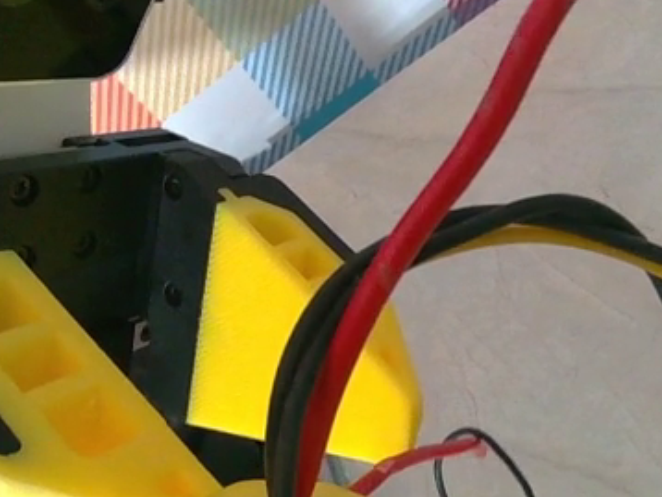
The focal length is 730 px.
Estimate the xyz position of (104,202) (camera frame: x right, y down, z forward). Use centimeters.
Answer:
(-4.9, -1.0, 15.4)

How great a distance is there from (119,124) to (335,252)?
1.683 feet

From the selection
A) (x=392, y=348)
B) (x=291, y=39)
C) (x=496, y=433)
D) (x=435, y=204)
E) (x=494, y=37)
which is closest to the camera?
(x=435, y=204)

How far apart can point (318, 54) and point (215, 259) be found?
515 mm

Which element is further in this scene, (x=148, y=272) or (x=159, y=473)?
(x=148, y=272)

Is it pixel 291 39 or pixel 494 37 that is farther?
pixel 291 39

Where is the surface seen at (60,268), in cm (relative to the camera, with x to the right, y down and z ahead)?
(-5.8, 0.4, 15.2)

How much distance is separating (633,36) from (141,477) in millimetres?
496

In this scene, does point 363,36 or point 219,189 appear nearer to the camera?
point 219,189

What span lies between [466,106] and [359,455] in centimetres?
44.0

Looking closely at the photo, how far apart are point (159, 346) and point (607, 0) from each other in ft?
1.562

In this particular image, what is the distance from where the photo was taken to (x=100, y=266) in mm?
160

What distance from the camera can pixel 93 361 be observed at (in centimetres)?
10.5

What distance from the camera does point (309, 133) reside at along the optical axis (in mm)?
694

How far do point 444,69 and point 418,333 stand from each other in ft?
0.790

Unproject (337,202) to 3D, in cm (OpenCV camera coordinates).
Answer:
(0.4, -3.6, 56.6)

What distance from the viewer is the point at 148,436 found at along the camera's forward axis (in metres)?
0.099

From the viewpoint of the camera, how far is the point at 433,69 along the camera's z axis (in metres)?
0.598

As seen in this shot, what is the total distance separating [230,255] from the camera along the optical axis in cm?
15.6

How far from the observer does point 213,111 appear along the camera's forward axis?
647mm

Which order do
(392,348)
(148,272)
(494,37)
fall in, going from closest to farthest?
(392,348) → (148,272) → (494,37)

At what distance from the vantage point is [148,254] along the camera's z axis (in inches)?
6.70

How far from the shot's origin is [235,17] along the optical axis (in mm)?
598
